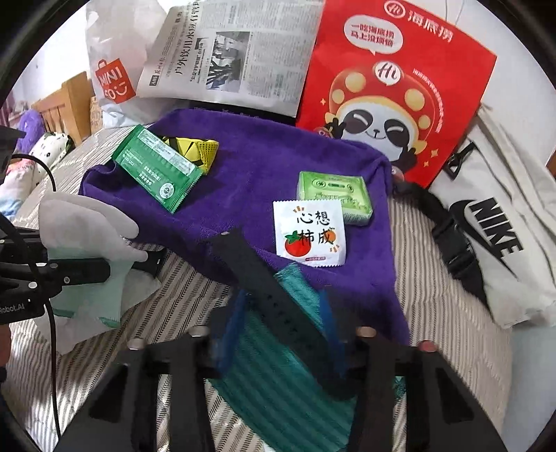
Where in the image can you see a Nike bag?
[493, 225]

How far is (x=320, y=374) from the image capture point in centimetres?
9.2

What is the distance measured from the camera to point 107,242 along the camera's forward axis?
111mm

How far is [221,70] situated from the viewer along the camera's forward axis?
0.245 metres

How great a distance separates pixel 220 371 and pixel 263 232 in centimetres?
14.6

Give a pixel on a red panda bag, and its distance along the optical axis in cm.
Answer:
[392, 87], 19.3 cm

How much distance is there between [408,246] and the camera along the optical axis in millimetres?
226

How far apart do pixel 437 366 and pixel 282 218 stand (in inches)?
6.33

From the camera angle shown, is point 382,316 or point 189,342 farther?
point 382,316

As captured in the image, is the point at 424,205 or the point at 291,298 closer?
the point at 291,298

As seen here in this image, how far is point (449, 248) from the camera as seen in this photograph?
0.700 ft

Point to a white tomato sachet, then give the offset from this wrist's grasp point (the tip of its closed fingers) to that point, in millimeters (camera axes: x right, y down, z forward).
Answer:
[309, 233], offset (22, -39, 57)

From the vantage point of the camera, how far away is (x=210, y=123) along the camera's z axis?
27.7cm

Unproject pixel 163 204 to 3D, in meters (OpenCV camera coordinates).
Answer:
(-0.123, -0.032, 0.195)

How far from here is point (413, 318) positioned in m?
0.172

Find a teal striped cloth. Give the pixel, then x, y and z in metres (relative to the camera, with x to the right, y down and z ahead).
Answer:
[278,392], at (-0.002, 0.082, 0.090)

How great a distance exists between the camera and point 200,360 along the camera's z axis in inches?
2.56

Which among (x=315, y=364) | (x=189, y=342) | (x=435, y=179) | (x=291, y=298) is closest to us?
(x=189, y=342)

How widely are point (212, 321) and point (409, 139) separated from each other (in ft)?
0.987

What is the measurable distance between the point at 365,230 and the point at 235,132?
0.729 feet

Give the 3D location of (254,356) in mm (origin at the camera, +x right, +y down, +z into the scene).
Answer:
(-15, 64, 101)

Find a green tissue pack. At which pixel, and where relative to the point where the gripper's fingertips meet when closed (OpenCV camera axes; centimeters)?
(333, 195), offset (4.9, -7.7, 7.4)

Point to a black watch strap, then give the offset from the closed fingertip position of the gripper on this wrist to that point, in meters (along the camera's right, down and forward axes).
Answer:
(243, 260), offset (-0.026, -0.021, 0.005)
